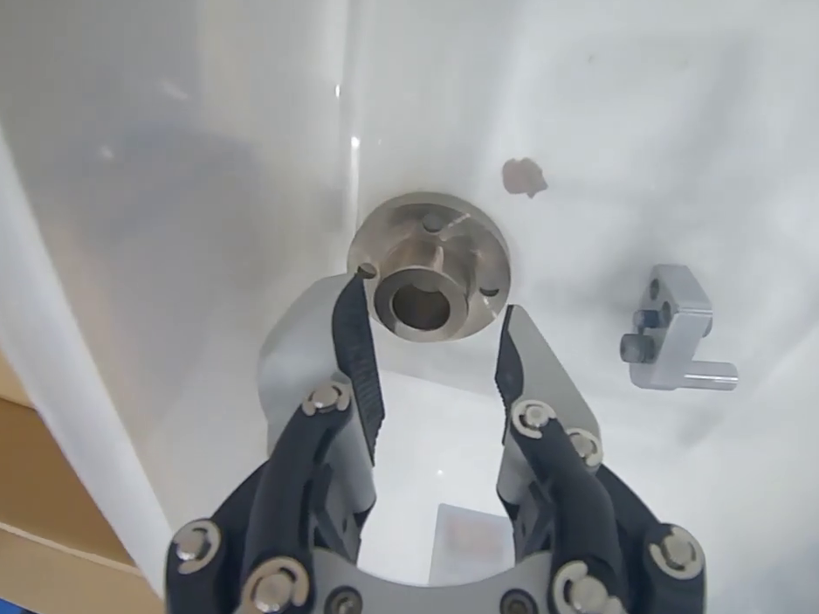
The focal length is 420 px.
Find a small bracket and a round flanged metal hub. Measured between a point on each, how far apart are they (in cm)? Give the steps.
Small bracket: at (671, 320), depth ≈ 12.6 cm
Round flanged metal hub: at (430, 257), depth ≈ 12.6 cm
Gap across the image ≈ 7.6 cm
Depth gap = 12.6 − 12.6 = 0.0 cm
Total distance = √(gap across the image² + depth gap²) = √(7.6² + 0.0²) = 7.6 cm
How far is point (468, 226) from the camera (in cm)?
12.9
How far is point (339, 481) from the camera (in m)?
0.088
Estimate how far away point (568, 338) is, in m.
0.157
